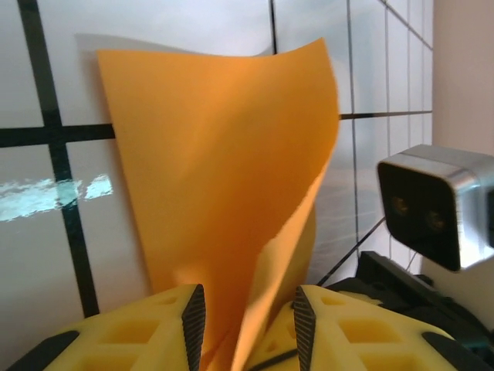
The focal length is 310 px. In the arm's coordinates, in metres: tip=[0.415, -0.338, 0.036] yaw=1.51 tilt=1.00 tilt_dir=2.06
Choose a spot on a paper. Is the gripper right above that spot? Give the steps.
Paper: at (225, 178)
Where the gripper would land: (198, 284)
Offset right in the picture: about 0.012 m
Offset up in the picture: about 0.038 m
Picture right, in the arm's axes = (cos(yaw), sin(yaw)) = (cos(1.51), sin(1.51)) = (0.061, 0.998)
Picture up, in the arm's axes = (-sin(yaw), cos(yaw)) = (-0.998, 0.061)
Move = offset right * picture right + offset up * picture up = 0.012 * (0.061, 0.998) + 0.038 * (-0.998, 0.061) = (-0.037, 0.014) m
Goal = tip + move = (0.415, -0.338) + (-0.037, 0.014) = (0.378, -0.324) m
Distance to move = sqrt((-0.037)^2 + 0.014^2) = 0.040 m
Lined up (within 0.02 m)? 0.040 >= 0.02, so no
